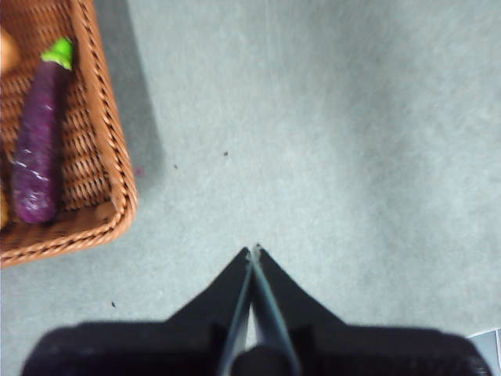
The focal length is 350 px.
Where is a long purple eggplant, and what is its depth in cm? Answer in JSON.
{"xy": [38, 141], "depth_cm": 29.4}
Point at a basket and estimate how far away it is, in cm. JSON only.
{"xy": [102, 141], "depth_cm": 30.1}
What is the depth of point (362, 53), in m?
0.38
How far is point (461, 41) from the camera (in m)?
0.39
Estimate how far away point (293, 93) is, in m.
0.37
